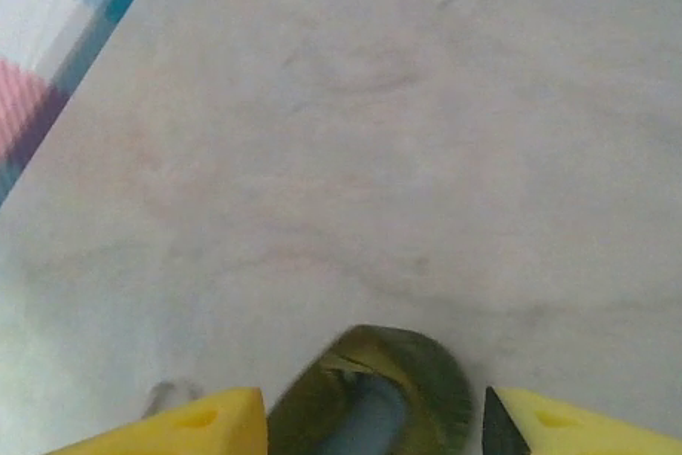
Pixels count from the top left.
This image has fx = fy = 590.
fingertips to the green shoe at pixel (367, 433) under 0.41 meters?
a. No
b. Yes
b.
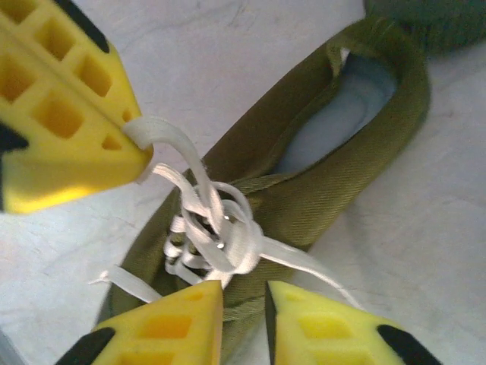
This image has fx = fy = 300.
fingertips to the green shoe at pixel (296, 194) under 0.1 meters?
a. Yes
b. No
a.
